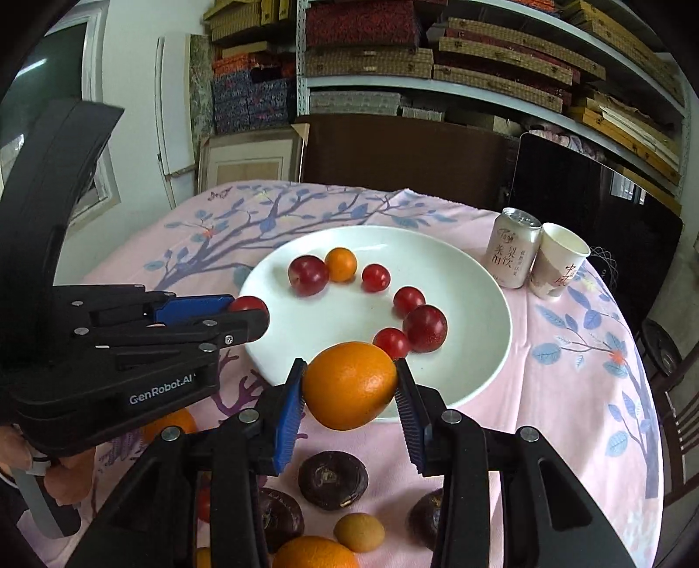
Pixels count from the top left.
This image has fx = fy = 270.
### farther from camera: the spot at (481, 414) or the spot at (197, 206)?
The spot at (197, 206)

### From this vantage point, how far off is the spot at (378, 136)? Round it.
37 inches

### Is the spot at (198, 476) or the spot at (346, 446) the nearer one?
The spot at (198, 476)

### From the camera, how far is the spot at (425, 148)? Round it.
35 inches

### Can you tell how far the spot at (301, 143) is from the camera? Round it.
39 inches

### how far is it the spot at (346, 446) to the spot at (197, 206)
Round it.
22 inches

